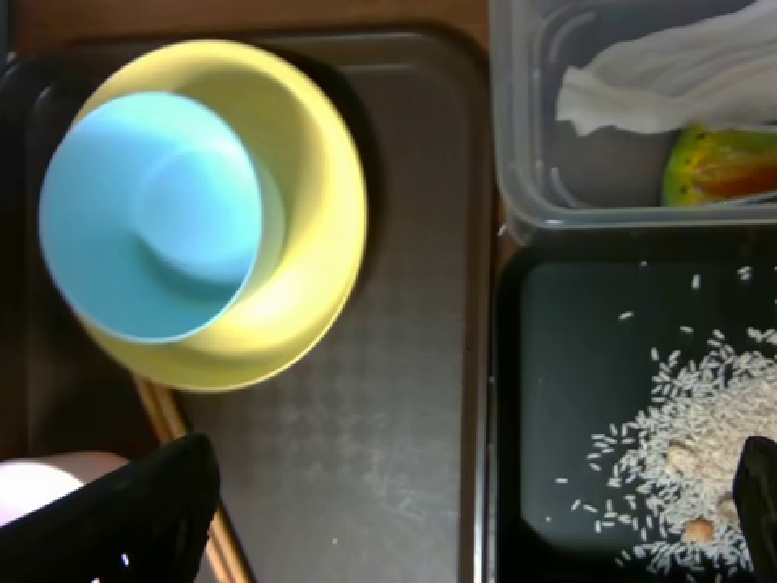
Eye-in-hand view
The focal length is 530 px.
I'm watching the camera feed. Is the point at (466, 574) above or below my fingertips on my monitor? below
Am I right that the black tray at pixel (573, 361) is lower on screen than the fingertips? no
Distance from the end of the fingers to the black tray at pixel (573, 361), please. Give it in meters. 0.187 m
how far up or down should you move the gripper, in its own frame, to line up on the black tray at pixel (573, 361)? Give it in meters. 0.077 m down
